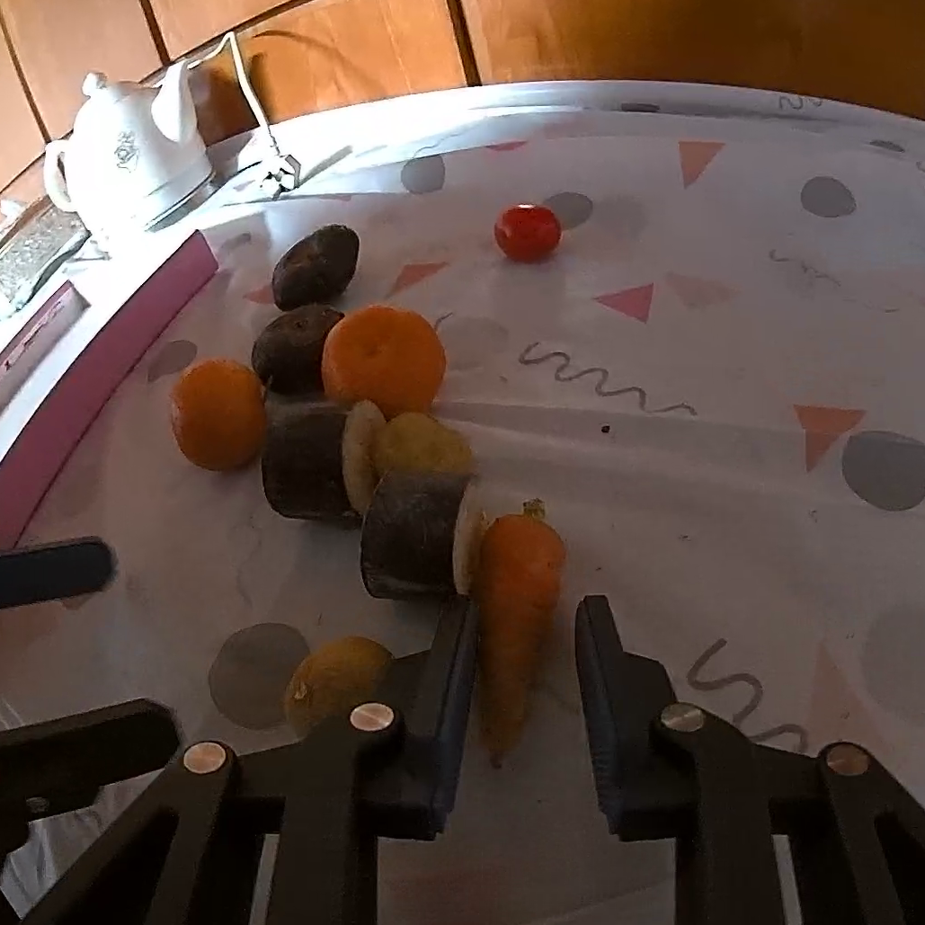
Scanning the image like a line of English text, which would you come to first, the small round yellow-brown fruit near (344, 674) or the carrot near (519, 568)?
The small round yellow-brown fruit
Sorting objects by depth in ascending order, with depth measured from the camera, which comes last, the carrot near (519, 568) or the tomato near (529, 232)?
The tomato
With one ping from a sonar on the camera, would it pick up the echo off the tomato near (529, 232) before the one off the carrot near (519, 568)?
No
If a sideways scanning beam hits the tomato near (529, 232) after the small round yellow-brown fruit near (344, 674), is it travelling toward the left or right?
Right
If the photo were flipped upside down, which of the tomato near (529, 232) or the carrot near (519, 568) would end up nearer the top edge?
The carrot
